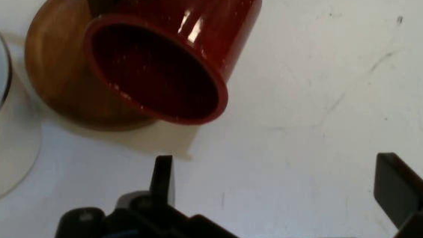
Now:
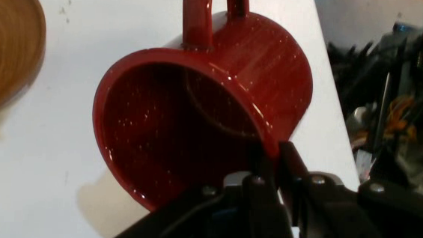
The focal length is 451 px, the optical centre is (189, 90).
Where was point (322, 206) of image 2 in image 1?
on the gripper
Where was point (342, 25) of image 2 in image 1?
out of view
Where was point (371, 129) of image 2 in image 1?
out of view
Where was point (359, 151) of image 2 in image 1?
out of view
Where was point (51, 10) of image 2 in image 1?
hidden
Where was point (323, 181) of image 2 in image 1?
on the gripper
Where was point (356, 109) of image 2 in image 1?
out of view
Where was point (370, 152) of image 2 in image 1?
out of view
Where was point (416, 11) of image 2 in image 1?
out of view
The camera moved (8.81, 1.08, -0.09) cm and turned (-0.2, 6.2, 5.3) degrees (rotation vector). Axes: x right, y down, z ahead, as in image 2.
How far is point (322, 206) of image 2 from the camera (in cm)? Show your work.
In image 1: it moves with the camera, so can't triangulate
Depth by eye ≈ 11.9 cm
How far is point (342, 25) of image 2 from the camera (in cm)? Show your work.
In image 1: out of view, so can't triangulate
Depth by eye ≈ 117.5 cm
